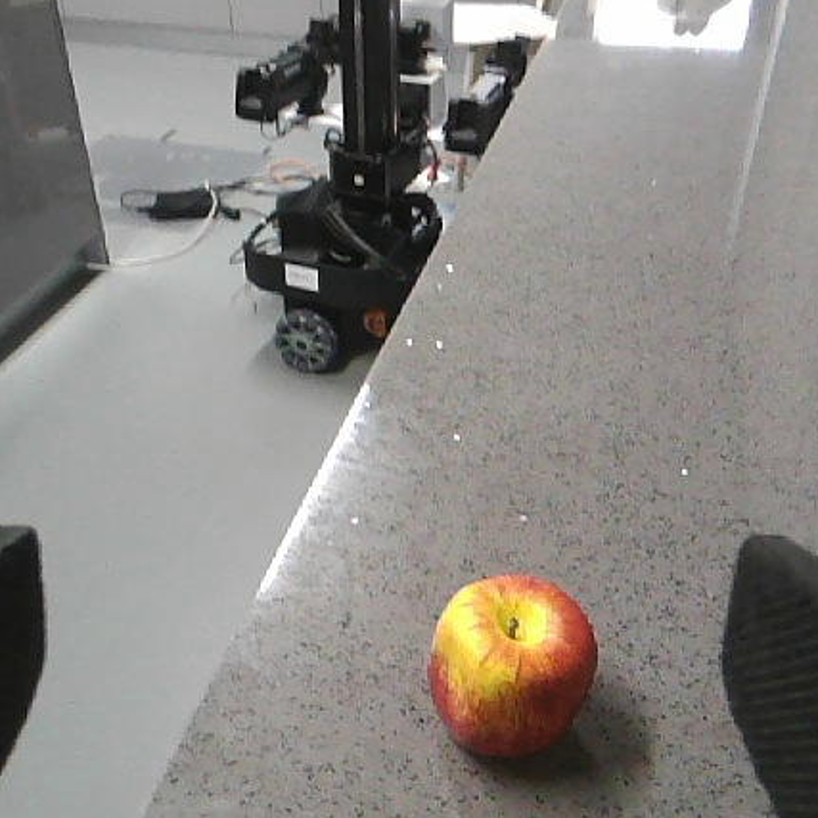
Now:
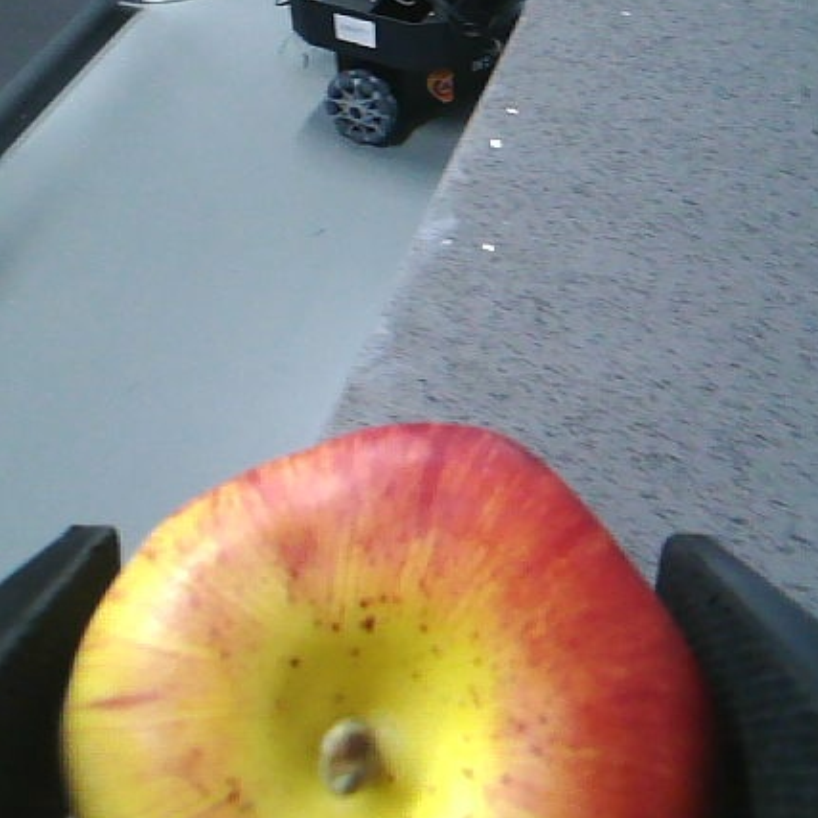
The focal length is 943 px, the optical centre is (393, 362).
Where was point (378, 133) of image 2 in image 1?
[320, 362]
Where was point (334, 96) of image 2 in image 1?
[282, 332]
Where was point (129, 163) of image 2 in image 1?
[93, 394]
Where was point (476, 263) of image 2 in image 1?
[429, 355]
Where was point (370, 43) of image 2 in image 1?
[314, 287]
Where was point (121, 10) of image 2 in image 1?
[88, 272]
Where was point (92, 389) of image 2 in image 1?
[54, 591]
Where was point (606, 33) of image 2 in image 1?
[509, 225]
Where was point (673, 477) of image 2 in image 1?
[575, 468]
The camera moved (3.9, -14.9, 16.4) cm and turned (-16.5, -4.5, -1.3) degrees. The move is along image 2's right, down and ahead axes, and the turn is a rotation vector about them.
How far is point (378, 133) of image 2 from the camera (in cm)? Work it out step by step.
Match in image 1: (320, 362)
Lens distortion: small
With the camera's turn undone = (320, 362) rotated by (16.5, 4.5, 1.3) degrees = (396, 82)
Parallax in y = 82 - 133 = -51 px
Pixels from centre = 82 - 362 = -280 px
Depth = (focal length × move down - pixels from centre × move ahead) / parallax = (943 × (-14.9) - (-280) × 16.4) / (-51) = (-14050.7 - (-4592)) / (-51) = -9458.7 / (-51) = 185.5 cm
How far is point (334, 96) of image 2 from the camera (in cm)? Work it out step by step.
Match in image 1: (282, 332)
Lens distortion: small
With the camera's turn undone = (282, 332) rotated by (16.5, 4.5, 1.3) degrees = (357, 49)
Parallax in y = 49 - 96 = -47 px
Pixels from centre = 49 - 362 = -313 px
Depth = (focal length × move down - pixels from centre × move ahead) / parallax = (943 × (-14.9) - (-313) × 16.4) / (-47) = (-14050.7 - (-5133.2)) / (-47) = -8917.5 / (-47) = 189.7 cm
